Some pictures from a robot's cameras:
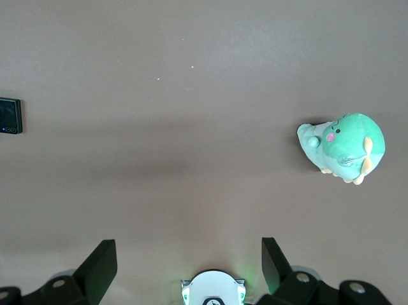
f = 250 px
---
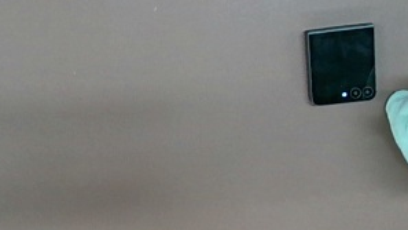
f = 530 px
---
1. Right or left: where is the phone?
Right.
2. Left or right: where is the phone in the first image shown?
Left.
